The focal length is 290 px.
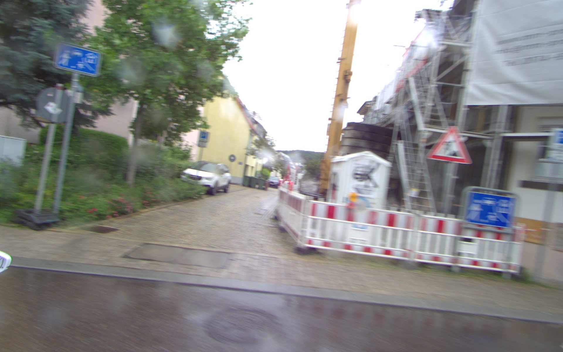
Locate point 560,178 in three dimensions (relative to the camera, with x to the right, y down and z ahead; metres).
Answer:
(6.29, -0.12, 6.54)

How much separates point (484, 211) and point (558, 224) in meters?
2.20

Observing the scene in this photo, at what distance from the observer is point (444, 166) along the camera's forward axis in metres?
10.2

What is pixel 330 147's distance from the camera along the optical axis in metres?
13.4

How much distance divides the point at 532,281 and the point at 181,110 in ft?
33.4

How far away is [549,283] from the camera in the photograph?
5.99 m

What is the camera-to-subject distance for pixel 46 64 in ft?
23.7

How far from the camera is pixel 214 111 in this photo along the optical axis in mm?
30464

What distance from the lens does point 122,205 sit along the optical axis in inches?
264

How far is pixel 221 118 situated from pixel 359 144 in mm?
22821

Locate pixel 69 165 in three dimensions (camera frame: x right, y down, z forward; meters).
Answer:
(-5.57, -0.48, 7.56)

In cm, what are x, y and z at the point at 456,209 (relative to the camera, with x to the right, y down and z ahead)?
(528, 74, 877)

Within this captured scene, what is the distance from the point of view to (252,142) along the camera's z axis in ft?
97.4

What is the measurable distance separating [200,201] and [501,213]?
9.56 meters

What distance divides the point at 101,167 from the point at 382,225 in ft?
26.1

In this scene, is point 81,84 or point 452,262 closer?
point 452,262

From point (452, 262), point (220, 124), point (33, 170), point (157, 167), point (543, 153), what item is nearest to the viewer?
point (452, 262)

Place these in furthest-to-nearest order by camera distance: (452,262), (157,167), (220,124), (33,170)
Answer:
(220,124) → (157,167) → (33,170) → (452,262)

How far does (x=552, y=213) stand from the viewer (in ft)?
20.2

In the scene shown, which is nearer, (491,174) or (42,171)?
(42,171)

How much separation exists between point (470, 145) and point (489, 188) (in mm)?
1772

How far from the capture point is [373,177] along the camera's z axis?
21.8 feet
